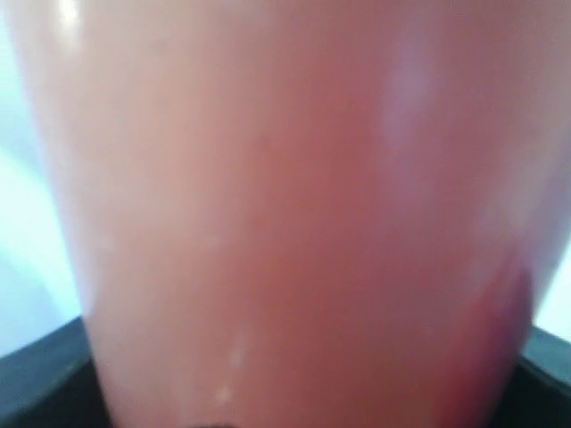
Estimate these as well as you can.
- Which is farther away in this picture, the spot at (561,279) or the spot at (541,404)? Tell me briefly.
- The spot at (561,279) is the more distant one.
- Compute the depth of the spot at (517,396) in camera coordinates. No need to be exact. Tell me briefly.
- Estimated at 78 millimeters.
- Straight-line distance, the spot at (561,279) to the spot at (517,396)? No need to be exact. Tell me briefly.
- About 179 millimeters.
